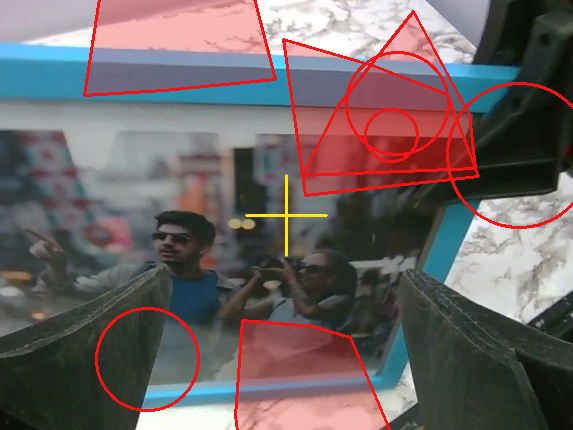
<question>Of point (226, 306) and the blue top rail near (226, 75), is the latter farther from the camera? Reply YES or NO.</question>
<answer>NO</answer>
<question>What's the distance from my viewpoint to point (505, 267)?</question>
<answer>53.4 cm</answer>
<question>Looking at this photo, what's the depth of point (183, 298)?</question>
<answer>30.8 cm</answer>
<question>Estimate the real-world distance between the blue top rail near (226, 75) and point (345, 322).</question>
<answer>23.0 cm</answer>
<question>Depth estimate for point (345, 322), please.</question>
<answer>34.9 cm</answer>
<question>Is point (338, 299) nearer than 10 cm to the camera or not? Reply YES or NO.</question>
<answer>NO</answer>
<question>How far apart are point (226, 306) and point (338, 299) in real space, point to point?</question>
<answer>8.8 cm</answer>
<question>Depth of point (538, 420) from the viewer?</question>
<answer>6.1 cm</answer>
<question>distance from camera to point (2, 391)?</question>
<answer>6.7 cm</answer>
